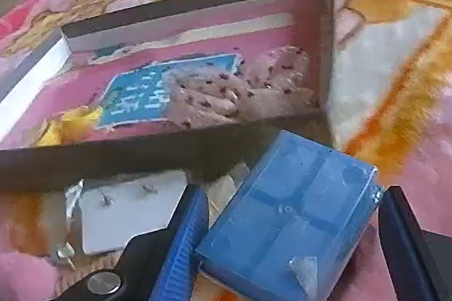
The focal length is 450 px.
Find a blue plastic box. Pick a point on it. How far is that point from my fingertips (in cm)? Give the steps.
Where the fingertips would meet: at (297, 209), depth ≈ 12.9 cm
Blue plastic box: at (283, 240), depth ≈ 10.0 cm
Forward = object depth - fingertip depth = 10.0 - 12.9 = -2.9 cm
Right of the fingertips ≈ -0.4 cm
Down from the fingertips ≈ -0.1 cm
Straight-line distance = sqrt(forward^2 + right^2 + down^2) = sqrt((-2.9)^2 + (-0.4)^2 + (-0.1)^2) = 2.9 cm
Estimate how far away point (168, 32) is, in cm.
44.2
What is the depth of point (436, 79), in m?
0.28
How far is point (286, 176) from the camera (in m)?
0.11
